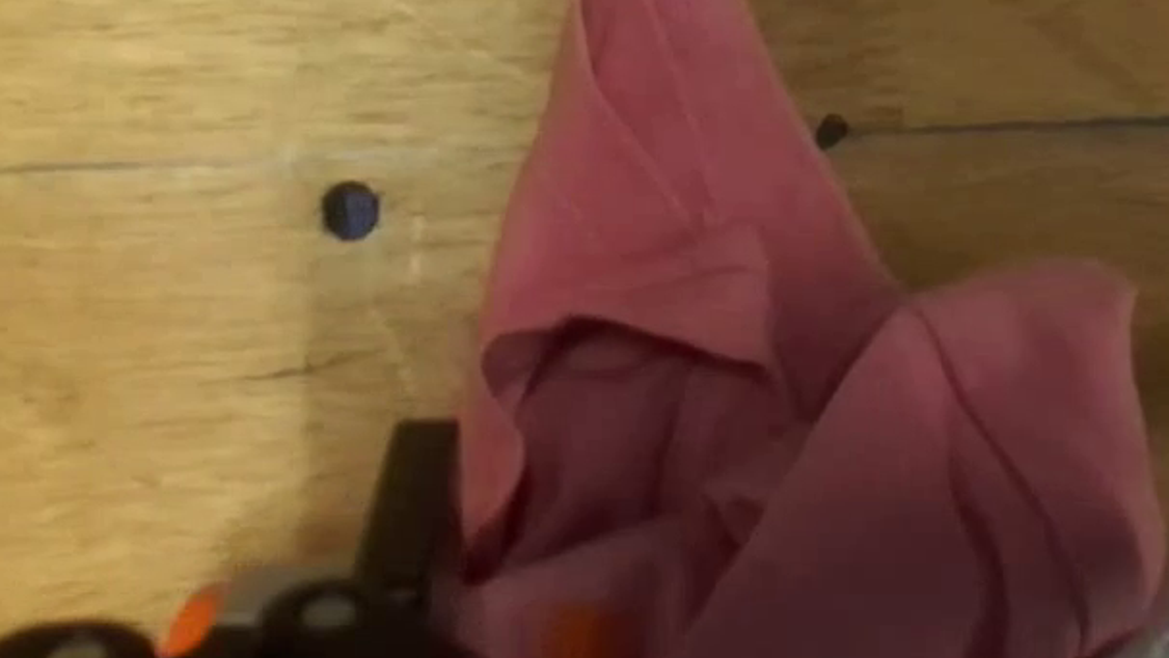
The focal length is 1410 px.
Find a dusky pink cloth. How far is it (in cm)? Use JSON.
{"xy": [859, 581], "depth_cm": 17.2}
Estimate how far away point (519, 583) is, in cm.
18.0
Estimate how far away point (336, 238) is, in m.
0.223
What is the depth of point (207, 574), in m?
0.223
